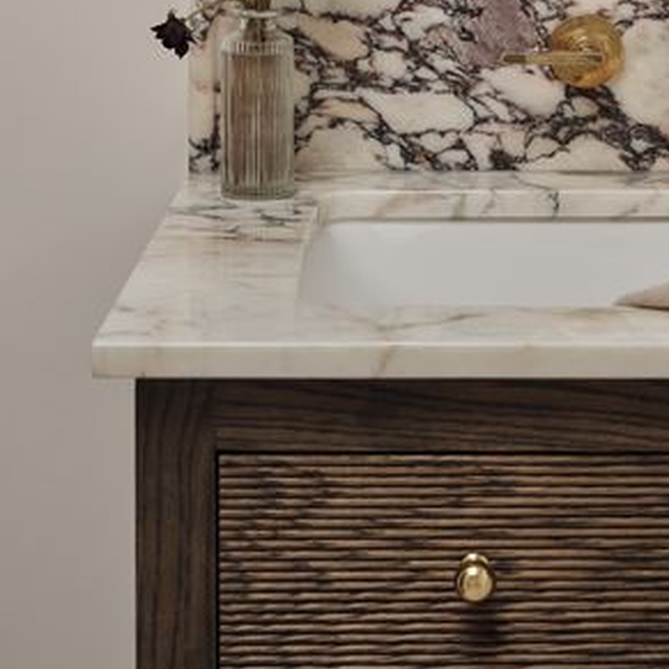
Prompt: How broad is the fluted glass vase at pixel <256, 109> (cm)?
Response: 4.9 cm

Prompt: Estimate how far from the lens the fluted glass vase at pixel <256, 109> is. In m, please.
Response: 2.004 m

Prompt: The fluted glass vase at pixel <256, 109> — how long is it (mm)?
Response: 127 mm

